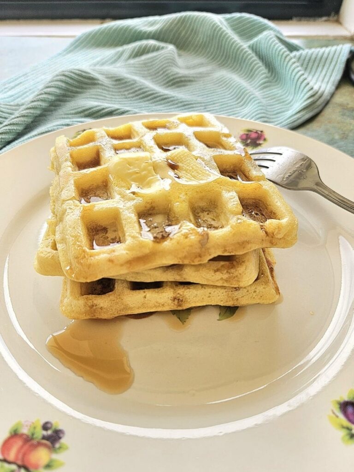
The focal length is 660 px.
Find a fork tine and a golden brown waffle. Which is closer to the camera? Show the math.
Fork tine: at (267, 151), depth ≈ 39.1 cm
Golden brown waffle: at (160, 197), depth ≈ 29.6 cm
Depths: 29.6 < 39.1
Closer: golden brown waffle
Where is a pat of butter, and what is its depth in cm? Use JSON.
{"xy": [136, 171], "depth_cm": 31.1}
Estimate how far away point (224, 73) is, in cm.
52.9
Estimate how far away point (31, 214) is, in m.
0.364
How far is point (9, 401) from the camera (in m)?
0.267
